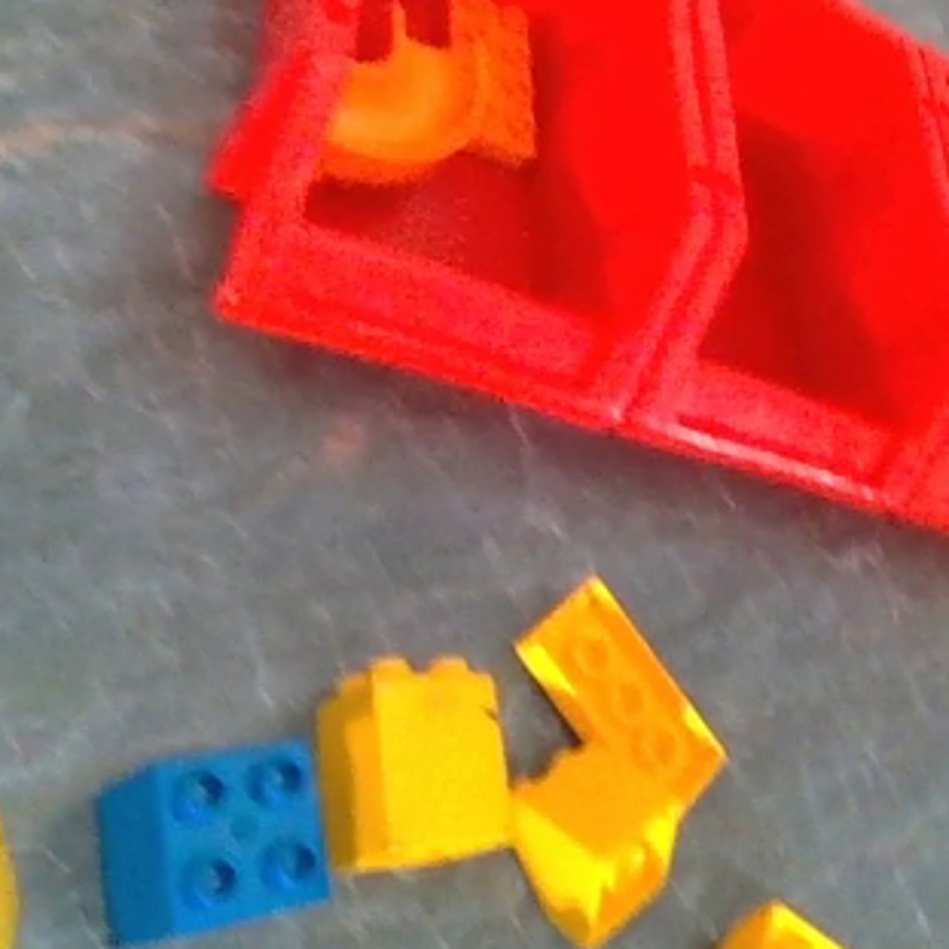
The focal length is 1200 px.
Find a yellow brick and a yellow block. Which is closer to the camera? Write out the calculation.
Yellow brick: pixel (584, 654), depth ≈ 33.0 cm
Yellow block: pixel (593, 822), depth ≈ 29.4 cm
Compare the depths: 29.4 < 33.0
Closer: yellow block
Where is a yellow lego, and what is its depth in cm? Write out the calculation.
Location: (410, 739)
Opposite edges: (402, 664), (422, 864)
Size in pixels = √((422 − 402)² + (864 − 664)²) = 201 px
Actual size ≈ 4.3 cm
Distance = focal length × actual size ÷ size in pixels = 1200 × 4.3 ÷ 201 = 25.7 cm
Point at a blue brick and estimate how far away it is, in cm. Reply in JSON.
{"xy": [212, 837], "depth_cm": 22.5}
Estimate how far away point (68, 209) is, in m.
0.31
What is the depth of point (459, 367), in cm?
32.1
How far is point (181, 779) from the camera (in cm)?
22.3
